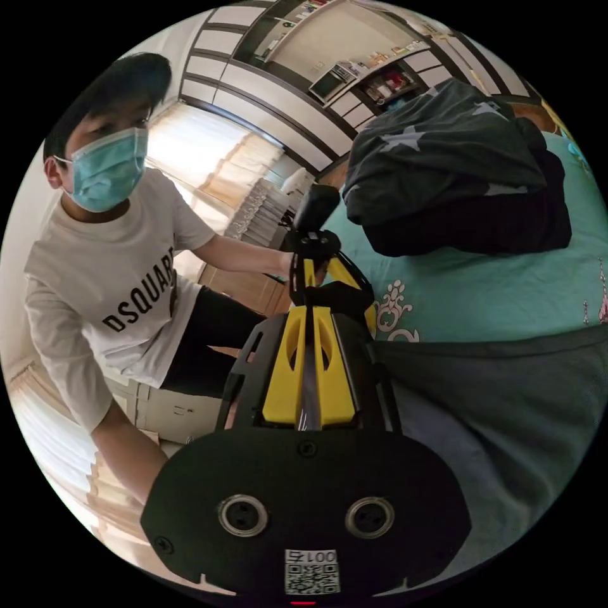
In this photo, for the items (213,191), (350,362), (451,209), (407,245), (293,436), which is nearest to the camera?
(293,436)

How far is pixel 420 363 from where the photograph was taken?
20.3cm

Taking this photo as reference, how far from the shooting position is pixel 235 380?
2.86 inches

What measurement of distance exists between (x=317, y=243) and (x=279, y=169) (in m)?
2.749

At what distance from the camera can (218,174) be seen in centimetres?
178.3

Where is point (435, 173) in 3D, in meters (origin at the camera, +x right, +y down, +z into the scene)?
(0.158, -0.167, 0.141)

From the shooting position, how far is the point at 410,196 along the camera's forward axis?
175 millimetres

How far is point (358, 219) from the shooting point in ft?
0.750

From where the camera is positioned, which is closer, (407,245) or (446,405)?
(446,405)

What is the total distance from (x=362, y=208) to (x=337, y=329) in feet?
0.658

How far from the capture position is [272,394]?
67 millimetres

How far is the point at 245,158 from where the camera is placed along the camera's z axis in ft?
5.955

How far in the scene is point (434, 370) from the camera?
0.615ft

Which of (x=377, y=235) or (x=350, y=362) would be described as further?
(x=377, y=235)

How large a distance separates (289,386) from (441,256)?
0.308m

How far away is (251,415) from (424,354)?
230 millimetres

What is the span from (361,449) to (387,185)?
0.267 metres

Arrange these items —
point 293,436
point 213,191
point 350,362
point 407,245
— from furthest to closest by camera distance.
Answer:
1. point 213,191
2. point 407,245
3. point 350,362
4. point 293,436

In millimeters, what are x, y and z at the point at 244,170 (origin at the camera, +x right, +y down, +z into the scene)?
(-825, -1914, 1907)

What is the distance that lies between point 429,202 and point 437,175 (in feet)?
0.125

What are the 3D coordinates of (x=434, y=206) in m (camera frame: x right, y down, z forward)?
(0.161, -0.131, 0.164)

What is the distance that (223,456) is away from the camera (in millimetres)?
40

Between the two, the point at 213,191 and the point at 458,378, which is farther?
the point at 213,191
